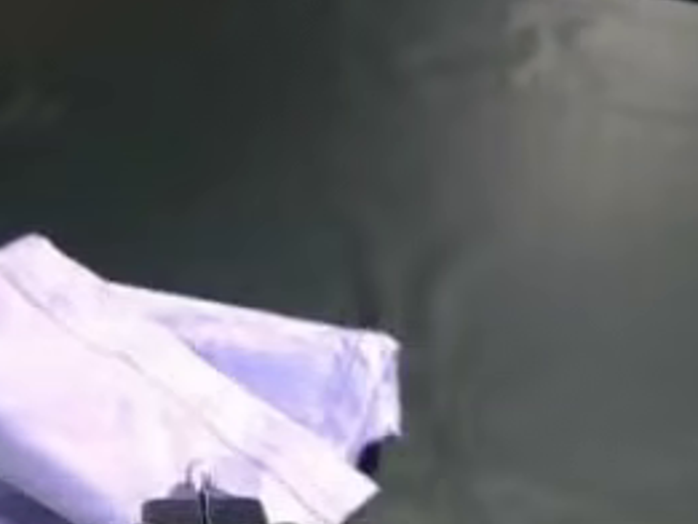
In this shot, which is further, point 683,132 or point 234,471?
point 683,132

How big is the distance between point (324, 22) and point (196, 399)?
31.0 centimetres

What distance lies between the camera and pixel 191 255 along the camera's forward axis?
0.364 metres

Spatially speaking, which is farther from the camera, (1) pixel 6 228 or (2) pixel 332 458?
(1) pixel 6 228

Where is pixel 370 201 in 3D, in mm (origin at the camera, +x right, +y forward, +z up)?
(7, 402, 26)

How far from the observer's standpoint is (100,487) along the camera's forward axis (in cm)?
25.1

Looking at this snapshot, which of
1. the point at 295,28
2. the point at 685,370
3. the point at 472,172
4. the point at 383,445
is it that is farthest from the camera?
the point at 295,28

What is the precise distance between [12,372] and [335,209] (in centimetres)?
17.9

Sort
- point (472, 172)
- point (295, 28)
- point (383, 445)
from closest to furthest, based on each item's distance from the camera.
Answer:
point (383, 445) → point (472, 172) → point (295, 28)

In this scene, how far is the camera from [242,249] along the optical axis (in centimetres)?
37.0

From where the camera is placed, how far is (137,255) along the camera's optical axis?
360mm

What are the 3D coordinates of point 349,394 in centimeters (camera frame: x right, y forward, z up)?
(-0.1, 30.1, -4.5)

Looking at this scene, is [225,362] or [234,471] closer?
[234,471]

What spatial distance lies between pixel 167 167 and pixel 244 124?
0.170ft

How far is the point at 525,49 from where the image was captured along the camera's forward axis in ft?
1.693

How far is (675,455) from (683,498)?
0.055 ft

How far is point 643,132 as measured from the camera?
46.1cm

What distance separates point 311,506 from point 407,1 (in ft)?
1.208

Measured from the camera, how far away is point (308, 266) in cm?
36.6

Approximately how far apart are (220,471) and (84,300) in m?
0.082

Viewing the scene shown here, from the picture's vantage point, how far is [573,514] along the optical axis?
291 mm

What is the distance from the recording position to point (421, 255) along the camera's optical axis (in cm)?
37.8

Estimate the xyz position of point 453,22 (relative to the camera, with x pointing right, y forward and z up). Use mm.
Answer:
(56, 533, 136)
